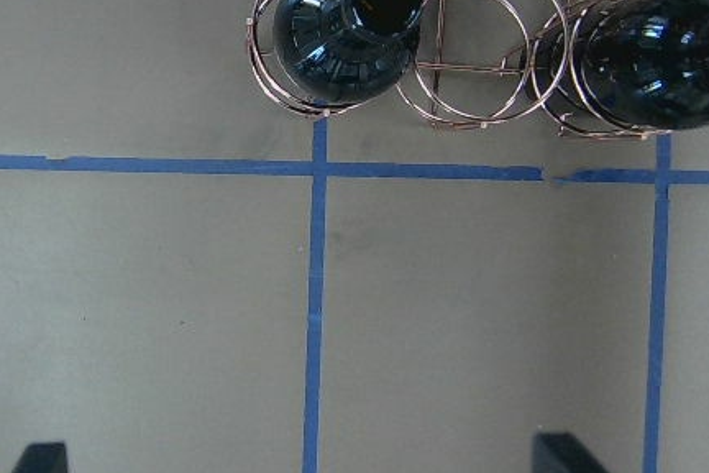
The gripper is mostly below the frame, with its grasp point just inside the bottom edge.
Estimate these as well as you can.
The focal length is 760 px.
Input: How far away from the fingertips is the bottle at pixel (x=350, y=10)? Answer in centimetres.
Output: 16.6 centimetres
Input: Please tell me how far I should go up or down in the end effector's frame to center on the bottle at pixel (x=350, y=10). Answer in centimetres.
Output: 10.7 centimetres up
